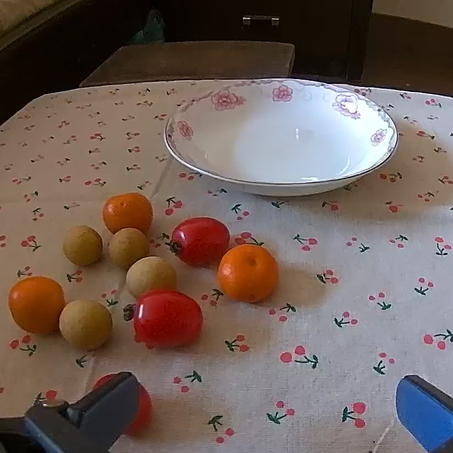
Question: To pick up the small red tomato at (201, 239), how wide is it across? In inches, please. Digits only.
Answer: 1.4

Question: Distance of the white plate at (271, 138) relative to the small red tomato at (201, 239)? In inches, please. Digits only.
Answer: 6.0

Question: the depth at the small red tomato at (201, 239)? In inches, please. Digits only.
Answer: 9.5

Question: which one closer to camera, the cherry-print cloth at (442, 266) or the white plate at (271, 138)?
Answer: cherry-print cloth

